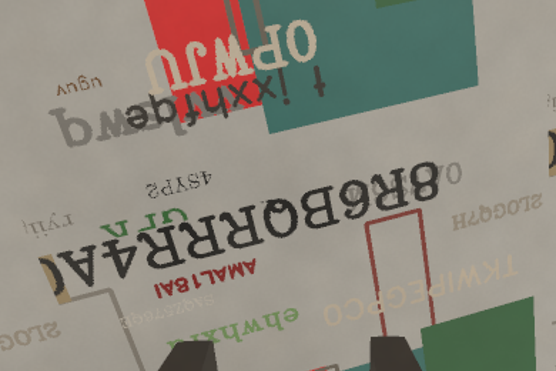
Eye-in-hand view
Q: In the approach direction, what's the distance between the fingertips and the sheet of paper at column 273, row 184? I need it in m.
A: 0.03 m
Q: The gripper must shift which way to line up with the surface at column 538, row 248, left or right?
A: right
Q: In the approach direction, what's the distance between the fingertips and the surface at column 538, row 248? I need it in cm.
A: 4 cm
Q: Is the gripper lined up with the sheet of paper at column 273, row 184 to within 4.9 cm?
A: yes
